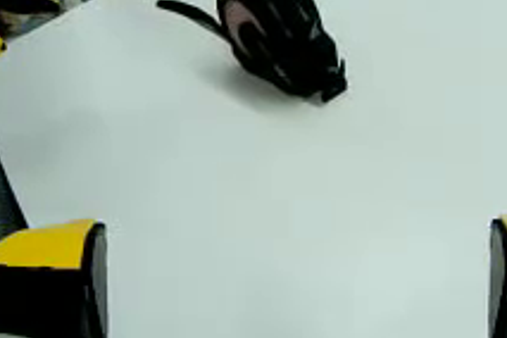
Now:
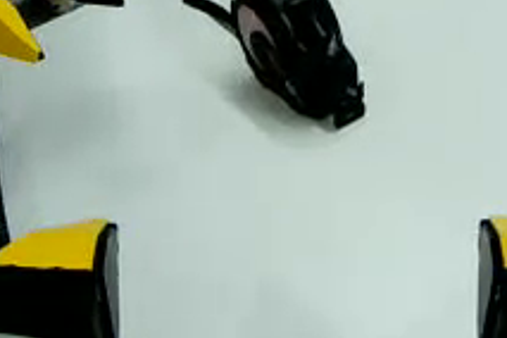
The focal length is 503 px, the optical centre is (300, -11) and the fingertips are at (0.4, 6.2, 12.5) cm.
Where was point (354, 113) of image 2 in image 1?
[338, 88]
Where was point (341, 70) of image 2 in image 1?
[322, 52]
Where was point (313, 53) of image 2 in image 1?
[297, 38]
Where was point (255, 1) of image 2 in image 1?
out of view
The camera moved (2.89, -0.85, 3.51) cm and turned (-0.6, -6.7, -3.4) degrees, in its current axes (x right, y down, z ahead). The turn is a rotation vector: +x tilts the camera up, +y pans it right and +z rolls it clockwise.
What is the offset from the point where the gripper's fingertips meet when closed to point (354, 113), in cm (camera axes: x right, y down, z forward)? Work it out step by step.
Same point in image 1: (338, 88)
Lens distortion: small
Corrected for the turn = (338, 88) rotated by (0.6, 6.7, 3.4) degrees = (392, 88)
Shift in x = 392 − 354 = 38 px
Pixels from centre = 392 − 300 = 92 px
Depth = (focal length × move right − pixels from centre × move ahead) / shift = (503 × 2.89 − 92 × 3.51) / 38 = (1453.67 − 322.92) / 38 = 1130.75 / 38 = 29.8 cm
Right of the camera ≈ 3.3 cm
Down from the camera ≈ 7.5 cm
Offset = (right, down, depth) − fingertips = (3.3, 7.5, 29.8) − (0.4, 6.2, 12.5) = (2.9, 1.3, 17.3) cm
If I closed now, would that point be between the fingertips? no
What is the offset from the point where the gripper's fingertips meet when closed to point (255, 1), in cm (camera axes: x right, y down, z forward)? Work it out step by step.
Same point in image 1: out of view, so can't triangulate
Estimated depth ≈ 31.6 cm
Right of the camera = (x − centre x) × depth / focal length = (255 − 300) × 31.6 / 503 = -2.8 cm
Down from the camera = (y − centre y) × depth / focal length = (1 − (-11)) × 31.6 / 503 = 0.8 cm
Offset = (right, down, depth) − fingertips = (-2.8, 0.8, 31.6) − (0.4, 6.2, 12.5) = (-3.2, -5.4, 19.1) cm
If I closed now, would that point be between the fingertips? no
